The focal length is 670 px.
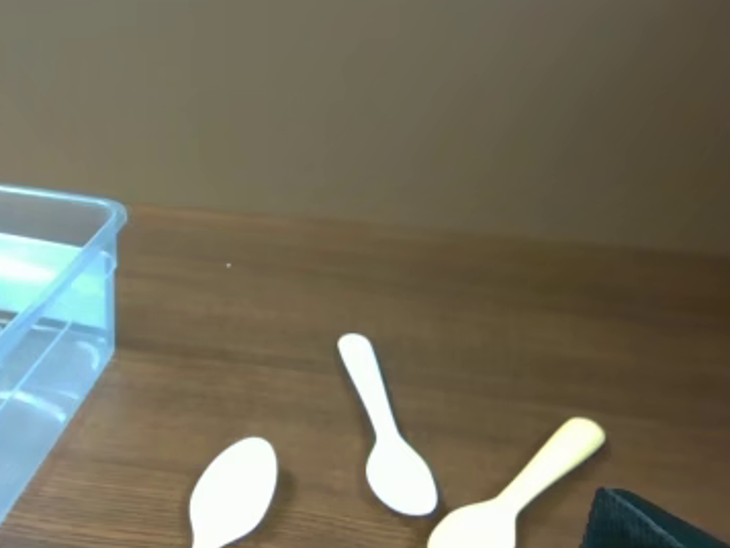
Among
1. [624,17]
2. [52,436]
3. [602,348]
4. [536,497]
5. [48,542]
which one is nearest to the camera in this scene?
[48,542]

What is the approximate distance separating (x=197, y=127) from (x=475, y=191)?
0.850ft

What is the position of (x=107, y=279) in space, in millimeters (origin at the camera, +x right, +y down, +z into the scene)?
(-153, 3, 376)

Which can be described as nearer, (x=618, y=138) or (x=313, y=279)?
(x=313, y=279)

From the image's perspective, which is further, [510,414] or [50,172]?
[50,172]

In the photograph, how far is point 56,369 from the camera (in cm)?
32.4

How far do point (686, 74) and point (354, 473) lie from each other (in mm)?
443

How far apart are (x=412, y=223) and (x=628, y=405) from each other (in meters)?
0.265

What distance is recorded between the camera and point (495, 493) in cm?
36.0

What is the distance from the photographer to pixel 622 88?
1.929ft

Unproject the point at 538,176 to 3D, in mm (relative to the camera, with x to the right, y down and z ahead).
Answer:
(152, -87, 625)

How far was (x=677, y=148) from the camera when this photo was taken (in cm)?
61.9

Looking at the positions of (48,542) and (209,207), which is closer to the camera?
(48,542)

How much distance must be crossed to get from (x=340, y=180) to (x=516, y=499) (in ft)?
1.137

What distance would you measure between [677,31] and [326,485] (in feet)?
1.510

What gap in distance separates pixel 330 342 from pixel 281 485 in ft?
0.449

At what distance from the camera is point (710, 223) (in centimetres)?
65.9

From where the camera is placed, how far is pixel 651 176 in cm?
63.1

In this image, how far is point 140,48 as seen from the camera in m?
0.541

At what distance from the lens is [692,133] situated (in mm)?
613

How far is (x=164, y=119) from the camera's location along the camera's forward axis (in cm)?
57.4

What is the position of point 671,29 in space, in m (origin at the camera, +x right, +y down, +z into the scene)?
(0.240, -0.194, 0.566)

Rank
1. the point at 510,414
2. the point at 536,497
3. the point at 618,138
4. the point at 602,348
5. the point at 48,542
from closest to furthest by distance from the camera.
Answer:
the point at 48,542, the point at 536,497, the point at 510,414, the point at 602,348, the point at 618,138
